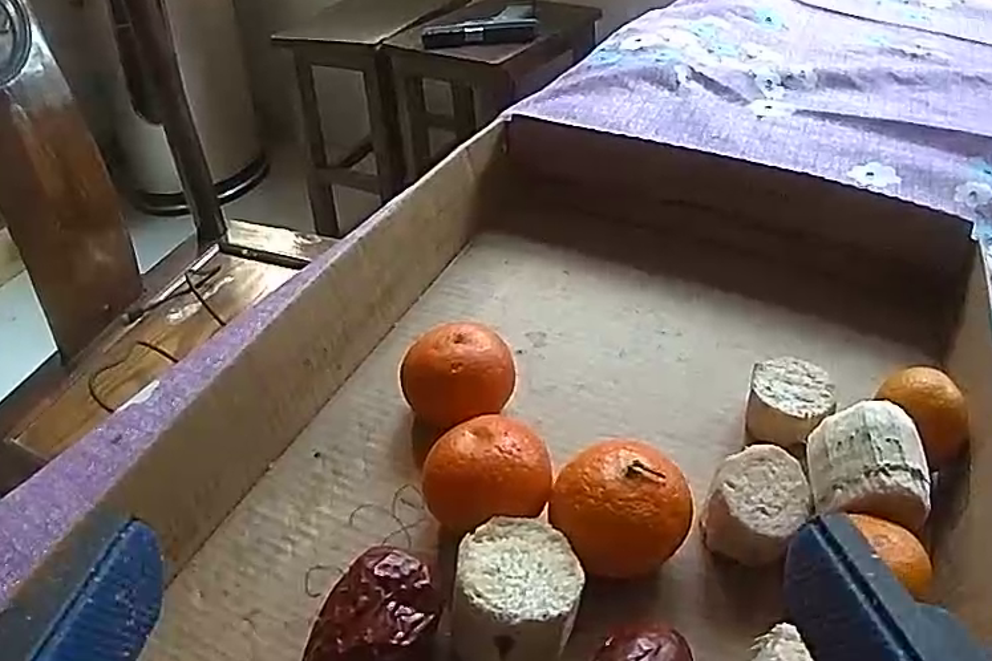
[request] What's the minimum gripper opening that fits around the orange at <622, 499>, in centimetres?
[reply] 3.2 centimetres.
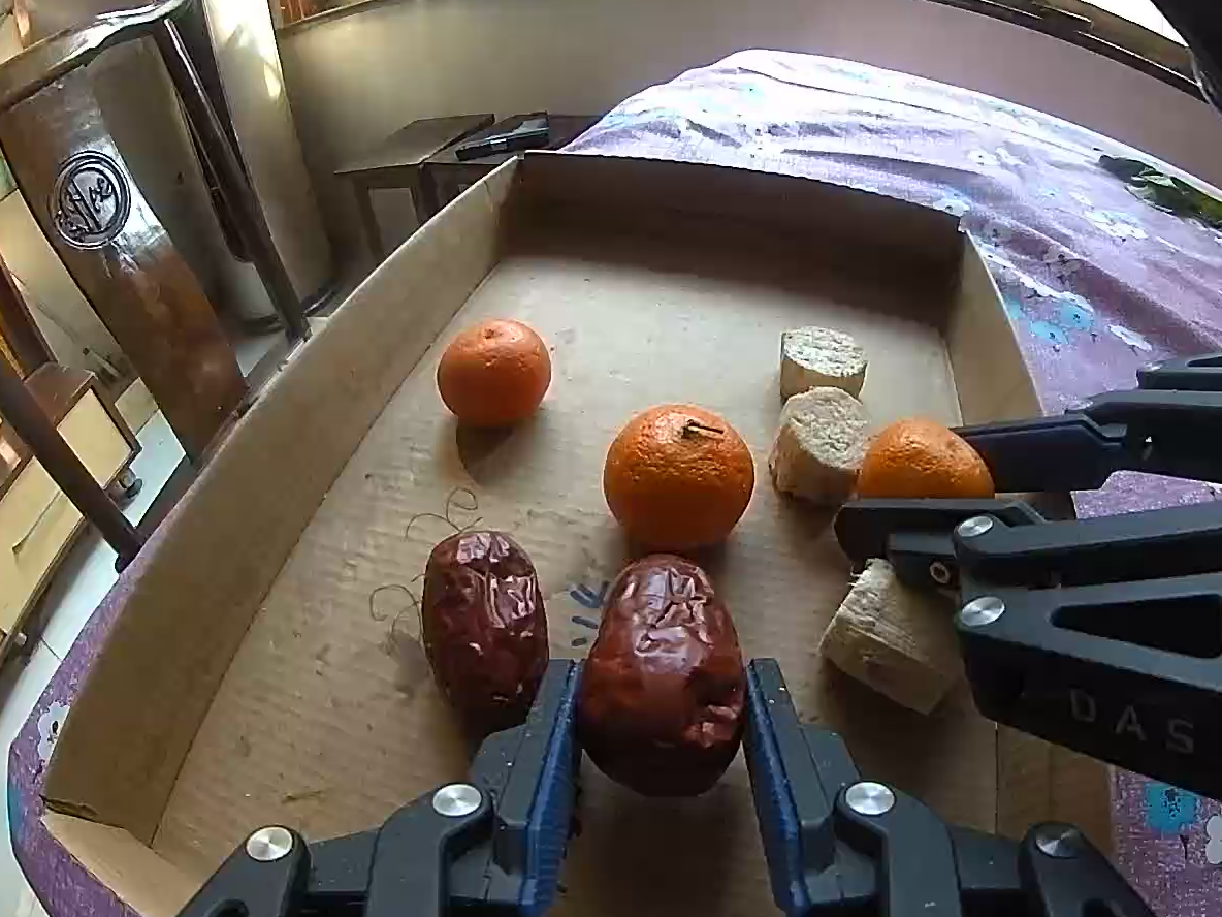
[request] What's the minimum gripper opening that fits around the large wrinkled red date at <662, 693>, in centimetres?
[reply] 2.8 centimetres.
